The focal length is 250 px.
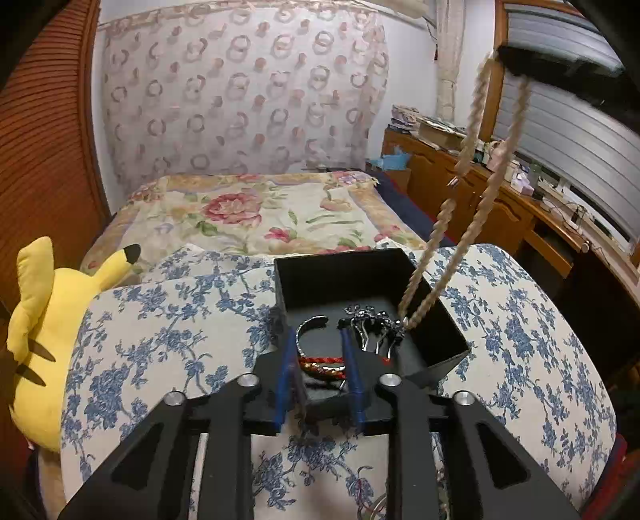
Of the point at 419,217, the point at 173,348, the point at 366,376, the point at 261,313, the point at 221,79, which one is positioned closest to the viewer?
the point at 366,376

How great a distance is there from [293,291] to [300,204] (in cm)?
87.5

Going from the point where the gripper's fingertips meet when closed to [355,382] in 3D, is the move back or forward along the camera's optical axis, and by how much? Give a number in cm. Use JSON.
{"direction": "back", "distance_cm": 5.2}

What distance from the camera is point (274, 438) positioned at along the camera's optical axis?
5.88 inches

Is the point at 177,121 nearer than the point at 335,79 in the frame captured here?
Yes

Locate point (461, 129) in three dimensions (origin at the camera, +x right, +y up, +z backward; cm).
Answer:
(113.2, 114.7, -148.5)

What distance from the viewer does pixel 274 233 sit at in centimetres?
84.0

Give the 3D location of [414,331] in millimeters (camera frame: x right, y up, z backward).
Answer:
(93, -59, -225)

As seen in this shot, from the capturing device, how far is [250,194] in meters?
1.070

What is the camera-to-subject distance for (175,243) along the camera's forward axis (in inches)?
28.87

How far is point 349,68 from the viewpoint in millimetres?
1458

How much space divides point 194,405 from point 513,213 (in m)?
1.499

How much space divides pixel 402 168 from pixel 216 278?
1860mm

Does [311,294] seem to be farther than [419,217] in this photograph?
No

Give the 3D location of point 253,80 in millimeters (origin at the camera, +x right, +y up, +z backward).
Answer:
(-494, 1424, -1365)

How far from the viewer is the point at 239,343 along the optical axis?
20.8cm

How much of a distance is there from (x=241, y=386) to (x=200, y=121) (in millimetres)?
1998

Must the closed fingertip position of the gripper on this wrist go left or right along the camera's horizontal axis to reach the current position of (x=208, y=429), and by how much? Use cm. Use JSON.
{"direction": "left", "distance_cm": 3.0}

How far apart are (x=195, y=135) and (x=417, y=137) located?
1730 millimetres

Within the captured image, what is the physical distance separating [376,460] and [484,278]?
301mm

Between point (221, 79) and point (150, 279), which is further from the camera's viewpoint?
point (221, 79)

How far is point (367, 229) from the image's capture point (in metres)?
0.923

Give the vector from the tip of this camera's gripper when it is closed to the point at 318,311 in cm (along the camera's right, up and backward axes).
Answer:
(-0.1, -0.4, -11.2)

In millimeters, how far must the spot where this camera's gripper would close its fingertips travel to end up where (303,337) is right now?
92

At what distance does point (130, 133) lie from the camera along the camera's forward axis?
124.2cm

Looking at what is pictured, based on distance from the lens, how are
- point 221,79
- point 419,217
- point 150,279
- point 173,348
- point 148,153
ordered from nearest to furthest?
point 173,348 → point 150,279 → point 419,217 → point 221,79 → point 148,153

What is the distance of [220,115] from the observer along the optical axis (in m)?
1.467
